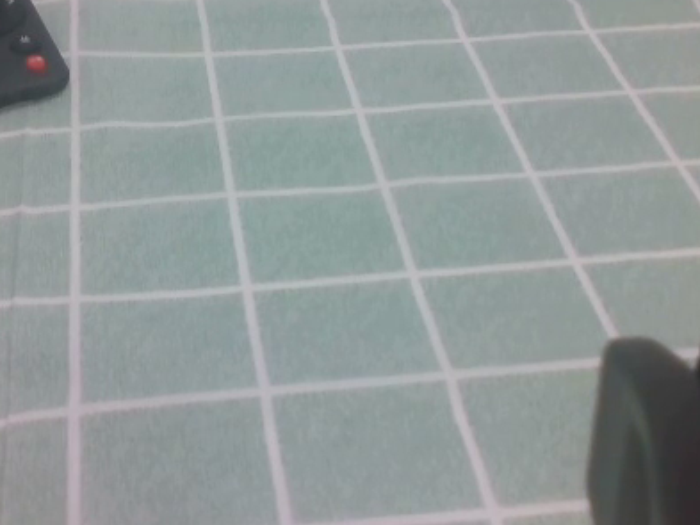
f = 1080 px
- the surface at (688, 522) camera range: 8 centimeters.
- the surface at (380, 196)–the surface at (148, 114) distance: 9 centimeters.
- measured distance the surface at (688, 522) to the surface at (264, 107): 31 centimeters.
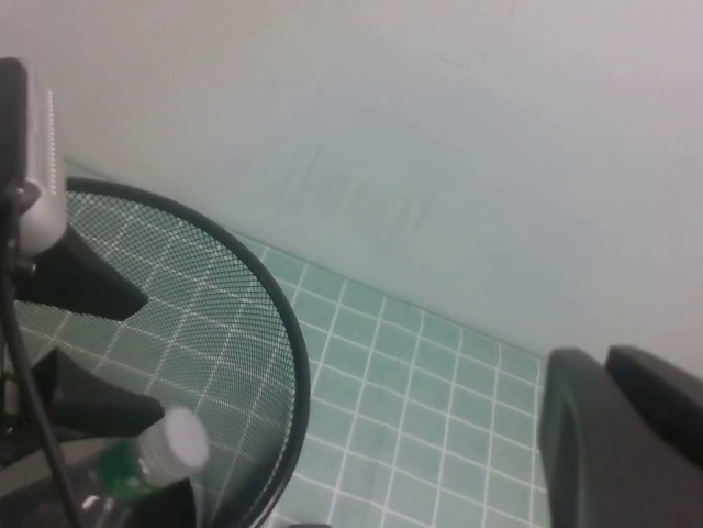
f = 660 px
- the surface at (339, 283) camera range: 78 centimeters.
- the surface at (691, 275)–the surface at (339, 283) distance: 36 centimeters.
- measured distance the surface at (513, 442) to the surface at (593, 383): 64 centimeters.
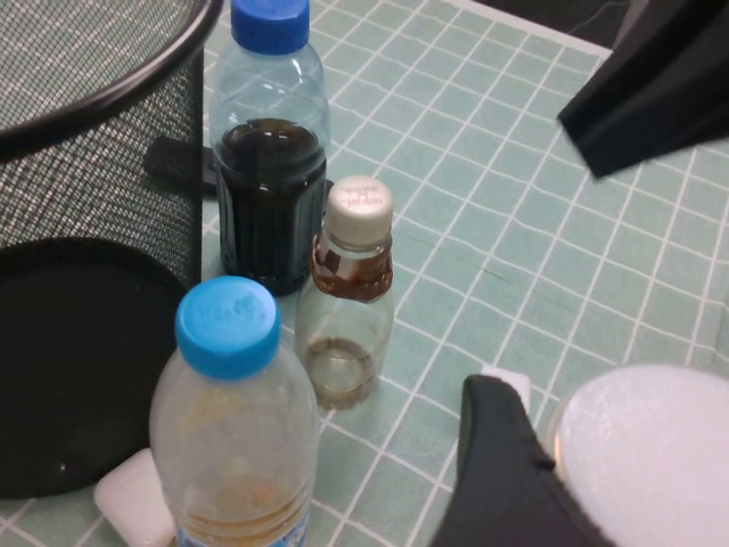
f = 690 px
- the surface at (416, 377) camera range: 45 centimeters.
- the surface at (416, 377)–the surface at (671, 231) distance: 26 centimeters.
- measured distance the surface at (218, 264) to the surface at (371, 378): 15 centimeters.
